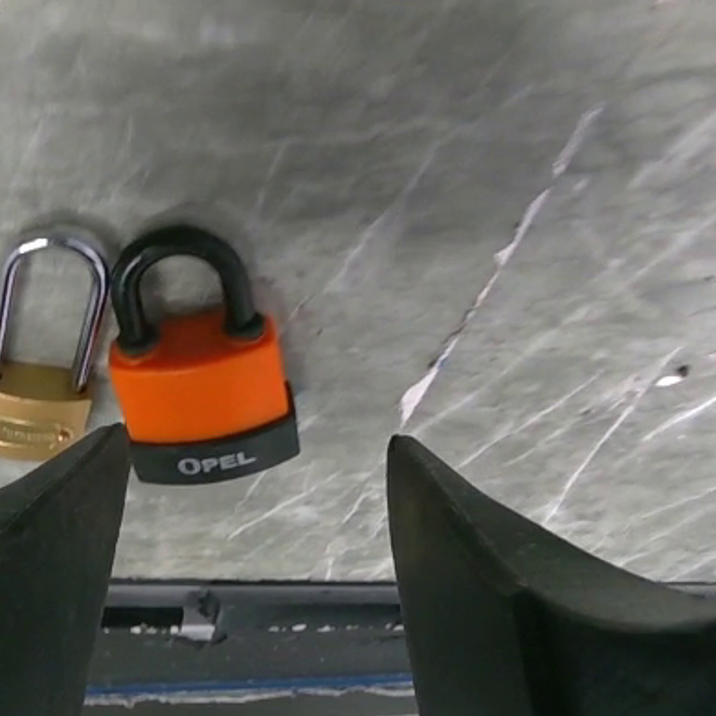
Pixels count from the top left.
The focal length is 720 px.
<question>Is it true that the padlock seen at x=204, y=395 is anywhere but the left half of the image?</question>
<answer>No</answer>
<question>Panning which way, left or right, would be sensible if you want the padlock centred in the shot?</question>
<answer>Left</answer>
